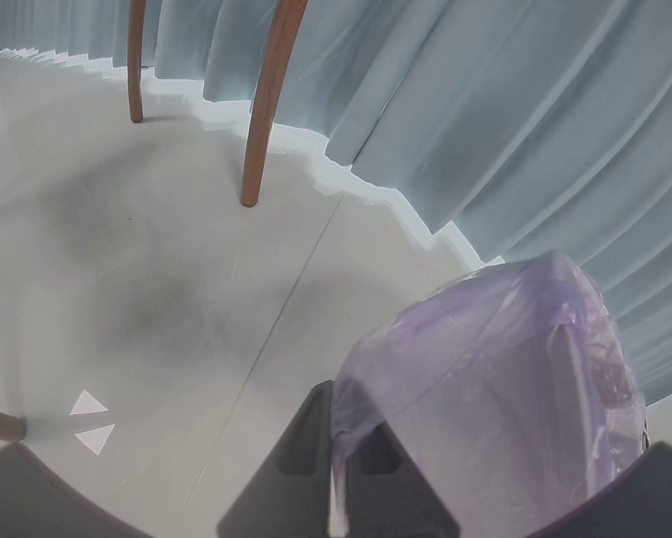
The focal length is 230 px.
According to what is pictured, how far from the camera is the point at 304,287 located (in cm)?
31.6

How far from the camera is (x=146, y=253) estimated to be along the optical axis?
0.242 metres

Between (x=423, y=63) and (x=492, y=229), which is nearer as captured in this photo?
(x=423, y=63)

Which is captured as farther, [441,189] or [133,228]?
[441,189]

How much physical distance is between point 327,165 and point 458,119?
0.296m

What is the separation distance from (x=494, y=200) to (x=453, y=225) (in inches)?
5.03

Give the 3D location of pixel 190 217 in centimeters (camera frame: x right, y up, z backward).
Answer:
(-20.7, 7.3, -29.5)

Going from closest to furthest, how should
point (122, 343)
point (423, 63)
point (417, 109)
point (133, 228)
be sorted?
point (122, 343) → point (133, 228) → point (423, 63) → point (417, 109)

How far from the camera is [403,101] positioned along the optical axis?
34.2cm

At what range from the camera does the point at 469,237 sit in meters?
0.545

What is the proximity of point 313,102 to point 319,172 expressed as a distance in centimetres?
15.8

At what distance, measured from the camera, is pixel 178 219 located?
0.284 m

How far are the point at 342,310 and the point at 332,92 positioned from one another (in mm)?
444

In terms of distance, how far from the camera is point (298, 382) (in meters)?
0.247

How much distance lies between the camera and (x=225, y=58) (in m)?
0.347

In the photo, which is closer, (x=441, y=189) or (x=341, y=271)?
(x=341, y=271)

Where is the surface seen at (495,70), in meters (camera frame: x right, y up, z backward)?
(0.289, 0.353, -0.283)

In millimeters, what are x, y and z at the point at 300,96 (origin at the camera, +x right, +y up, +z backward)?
(-73, 359, -413)

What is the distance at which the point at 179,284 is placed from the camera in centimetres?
24.4

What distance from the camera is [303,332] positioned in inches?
11.08

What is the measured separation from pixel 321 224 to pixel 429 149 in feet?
0.930

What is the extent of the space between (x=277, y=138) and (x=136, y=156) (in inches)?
11.82

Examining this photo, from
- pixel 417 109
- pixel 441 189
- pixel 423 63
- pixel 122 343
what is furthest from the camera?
pixel 441 189
